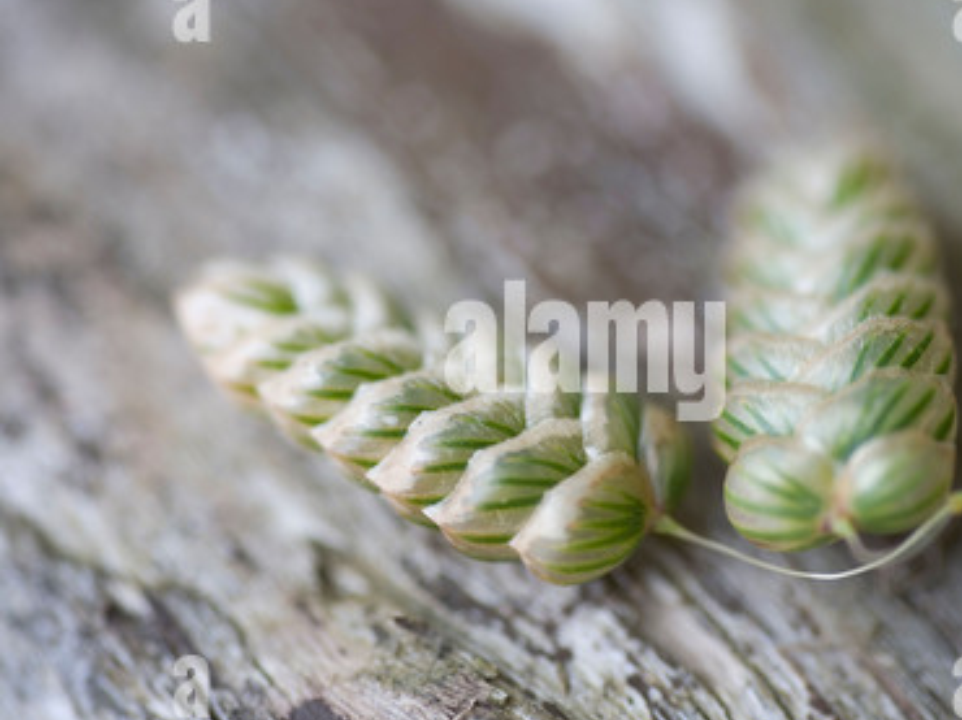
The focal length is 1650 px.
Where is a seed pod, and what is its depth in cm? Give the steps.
Location: (440, 422)
Endpoints: (180, 292), (653, 521)
Apparent size = √((653 - 180)² + (521 - 292)²) = 526 px
True size ≈ 1.7 cm
Distance = focal length × true size / apparent size = 1650 × 1.7 / 526 = 5.3 cm
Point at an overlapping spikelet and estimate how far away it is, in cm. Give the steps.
Location: (835, 357)
Endpoints: (835, 154), (835, 539)
Apparent size = 539 - 154 = 385 px
True size ≈ 1.2 cm
Distance = focal length × true size / apparent size = 1650 × 1.2 / 385 = 5.1 cm
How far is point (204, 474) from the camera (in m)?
0.061
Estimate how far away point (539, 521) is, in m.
0.052
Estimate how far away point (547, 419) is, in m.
0.054
